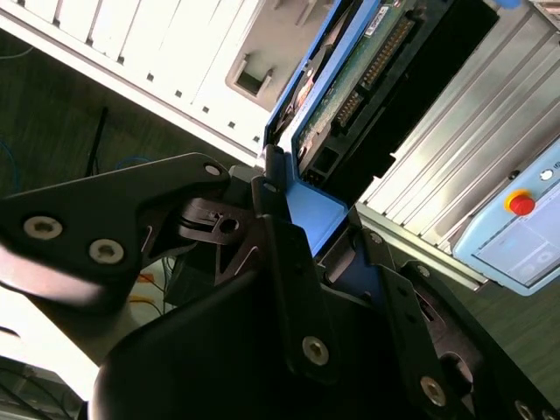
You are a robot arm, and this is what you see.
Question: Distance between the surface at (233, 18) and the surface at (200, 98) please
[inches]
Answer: about 4.2 inches

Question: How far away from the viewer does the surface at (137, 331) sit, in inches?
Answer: about 2.4 inches

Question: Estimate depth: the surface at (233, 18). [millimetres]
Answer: about 413 millimetres

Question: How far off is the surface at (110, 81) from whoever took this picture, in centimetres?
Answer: about 44.5 centimetres

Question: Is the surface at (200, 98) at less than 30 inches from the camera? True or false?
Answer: true

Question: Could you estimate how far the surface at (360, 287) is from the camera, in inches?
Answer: about 4.4 inches

